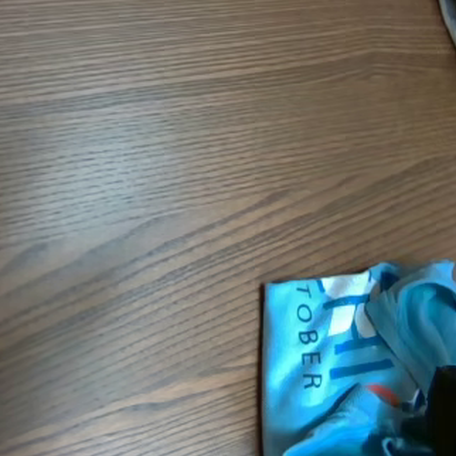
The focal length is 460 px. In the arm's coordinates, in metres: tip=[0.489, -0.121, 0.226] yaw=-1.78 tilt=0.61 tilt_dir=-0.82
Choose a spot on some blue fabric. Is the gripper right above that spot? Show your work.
Blue fabric: at (366, 329)
Going straight down, the gripper lands at: (81, 280)
Error right in the picture ≈ 0.215 m
Error up in the picture ≈ -0.042 m
Picture right, in the arm's axes = (cos(yaw), sin(yaw)) = (cos(-1.78), sin(-1.78)) = (-0.208, -0.978)
Picture up, in the arm's axes = (-sin(yaw), cos(yaw)) = (0.978, -0.208)
Move = error right × picture right + error up × picture up = 0.215 × (-0.208, -0.978) + (-0.042) × (0.978, -0.208) = (-0.086, -0.202) m
Target = tip + move = (0.489, -0.121) + (-0.086, -0.202) = (0.403, -0.323) m
Distance to move = √((-0.086)² + (-0.202)²) = 0.220 m
Lined up (within 0.02 m)? 0.220 ≥ 0.02, so no
